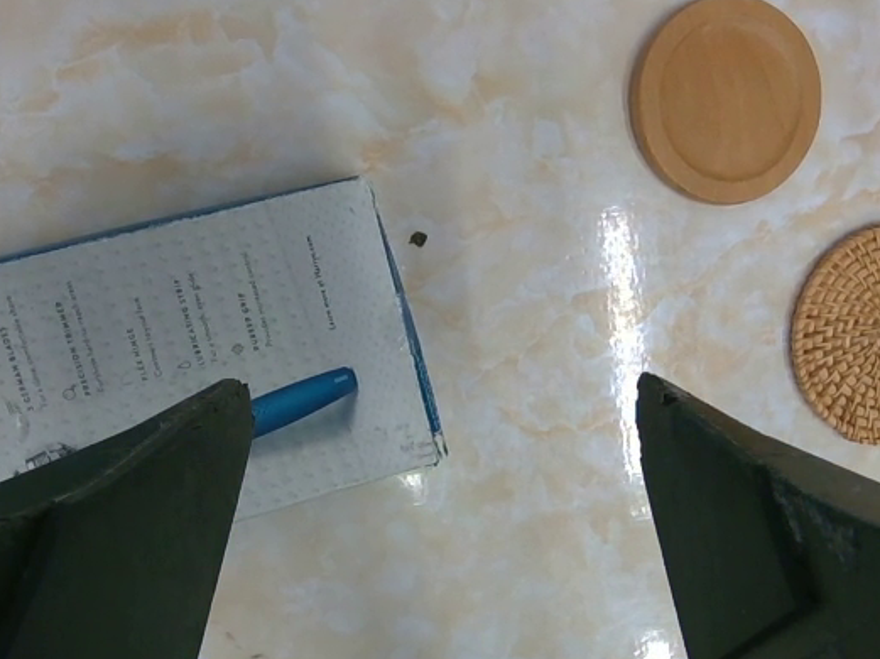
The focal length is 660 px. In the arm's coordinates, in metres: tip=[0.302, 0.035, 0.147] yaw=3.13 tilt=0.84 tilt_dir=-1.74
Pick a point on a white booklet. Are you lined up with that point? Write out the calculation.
White booklet: pixel (43, 352)
Going straight down, the gripper lands at: (399, 350)
Offset right in the image ≈ -0.122 m
Offset up in the image ≈ 0.003 m
Image right, in the arm's axes = (cos(yaw), sin(yaw)) = (cos(3.13), sin(3.13)) = (-1.000, 0.012)
Image up, in the arm's axes = (-sin(yaw), cos(yaw)) = (-0.012, -1.000)
Move = offset right × image right + offset up × image up = -0.122 × (-1.000, 0.012) + 0.003 × (-0.012, -1.000) = (0.122, -0.004) m
New position = tip + move = (0.302, 0.035) + (0.122, -0.004) = (0.424, 0.031) m
Distance to move = √(0.122² + (-0.004)²) = 0.122 m
Lined up (within 0.02 m)? 0.122 ≥ 0.02, so no
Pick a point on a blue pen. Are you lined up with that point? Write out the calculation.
Blue pen: pixel (298, 401)
Going straight down, the gripper lands at: (399, 350)
Offset right in the image ≈ -0.037 m
Offset up in the image ≈ -0.017 m
Image right, in the arm's axes = (cos(yaw), sin(yaw)) = (cos(3.13), sin(3.13)) = (-1.000, 0.012)
Image up, in the arm's axes = (-sin(yaw), cos(yaw)) = (-0.012, -1.000)
Move = offset right × image right + offset up × image up = -0.037 × (-1.000, 0.012) + (-0.017) × (-0.012, -1.000) = (0.037, 0.017) m
New position = tip + move = (0.302, 0.035) + (0.037, 0.017) = (0.339, 0.052) m
Distance to move = √(0.037² + 0.017²) = 0.041 m
Lined up (within 0.02 m)? 0.041 ≥ 0.02, so no
